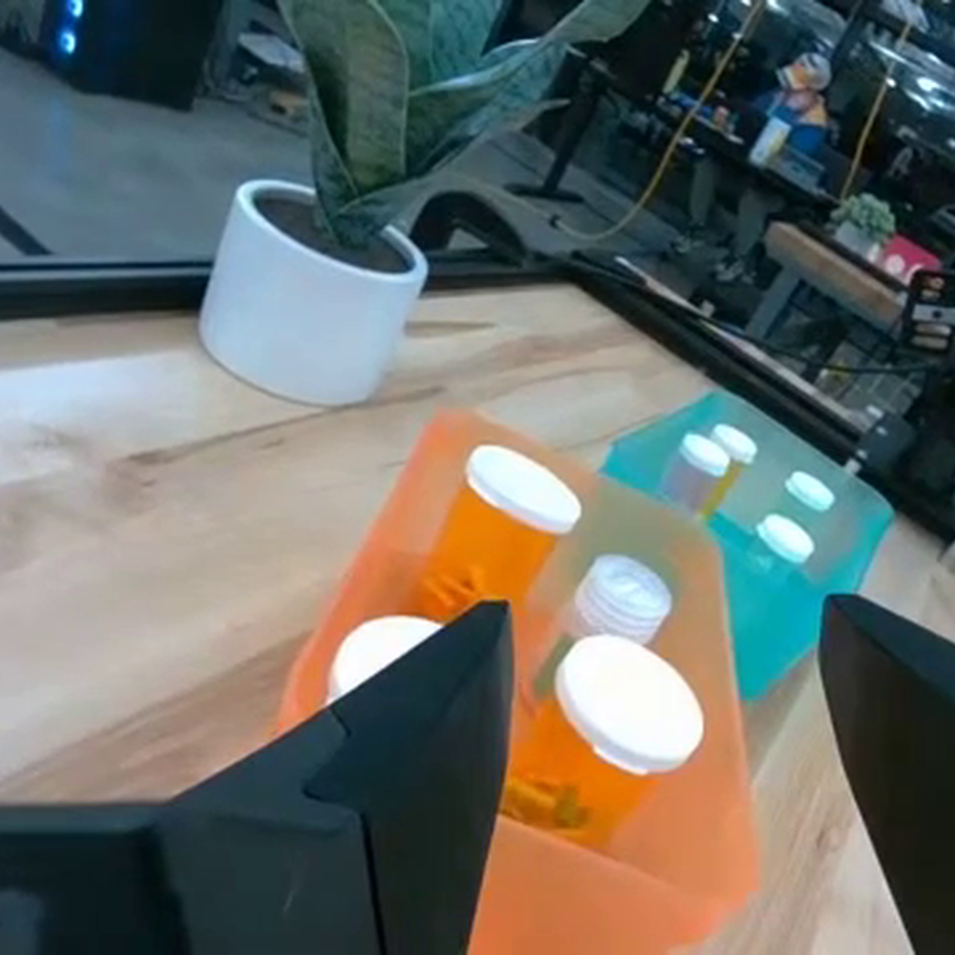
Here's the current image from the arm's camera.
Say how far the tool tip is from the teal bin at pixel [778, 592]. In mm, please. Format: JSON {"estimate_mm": 297}
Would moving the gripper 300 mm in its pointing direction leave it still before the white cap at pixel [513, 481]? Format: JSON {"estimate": false}
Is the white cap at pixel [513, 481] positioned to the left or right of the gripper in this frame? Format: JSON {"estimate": "left"}
